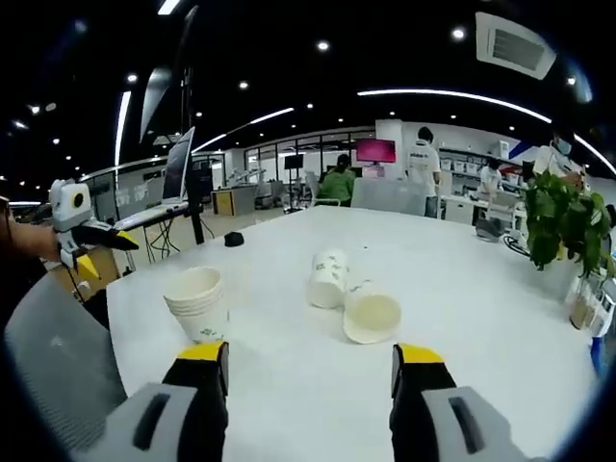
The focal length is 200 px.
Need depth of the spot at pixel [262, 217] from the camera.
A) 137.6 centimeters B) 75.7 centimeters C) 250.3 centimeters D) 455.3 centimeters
D)
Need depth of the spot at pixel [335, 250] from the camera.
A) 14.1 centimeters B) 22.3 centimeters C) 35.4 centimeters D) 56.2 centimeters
C)
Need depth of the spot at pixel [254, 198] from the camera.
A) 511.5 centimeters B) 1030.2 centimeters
A)
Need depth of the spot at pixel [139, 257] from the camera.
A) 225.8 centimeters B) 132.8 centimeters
A)
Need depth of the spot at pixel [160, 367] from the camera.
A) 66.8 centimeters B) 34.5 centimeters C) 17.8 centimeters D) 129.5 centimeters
C)
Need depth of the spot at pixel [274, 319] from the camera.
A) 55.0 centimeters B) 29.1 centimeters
B)
